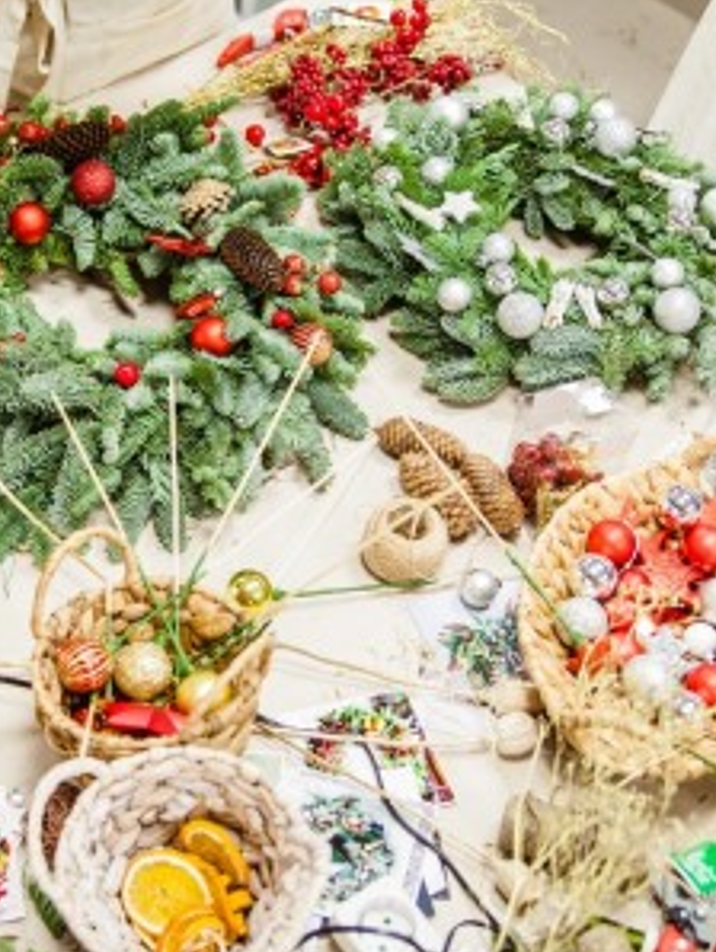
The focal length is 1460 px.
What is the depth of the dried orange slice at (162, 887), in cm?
117.3
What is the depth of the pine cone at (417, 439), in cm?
153.8
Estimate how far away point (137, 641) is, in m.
1.227
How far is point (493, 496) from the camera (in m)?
1.489
